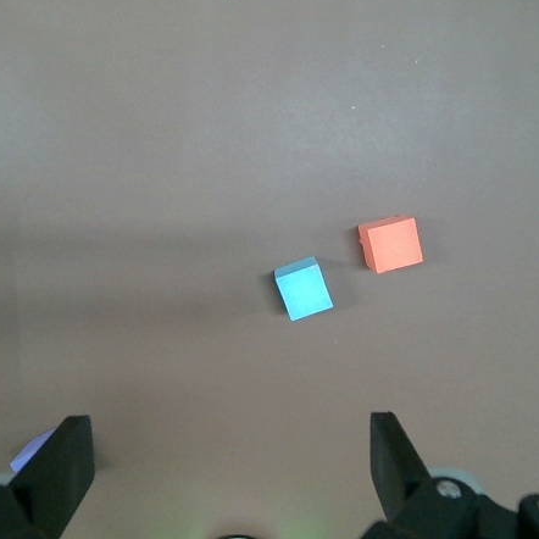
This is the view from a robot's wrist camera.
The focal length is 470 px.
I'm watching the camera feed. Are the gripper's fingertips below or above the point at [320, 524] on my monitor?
In the camera image, the gripper's fingertips are above the point at [320, 524].
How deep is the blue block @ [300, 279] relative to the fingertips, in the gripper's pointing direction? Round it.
Depth-wise, along the approach, the blue block @ [300, 279] lies in front of the fingers by 44 centimeters.
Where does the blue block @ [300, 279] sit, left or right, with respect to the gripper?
In this image, the blue block @ [300, 279] sits on the gripper's right.
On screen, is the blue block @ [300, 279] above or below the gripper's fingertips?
The blue block @ [300, 279] appears above the gripper's fingertips in the image.
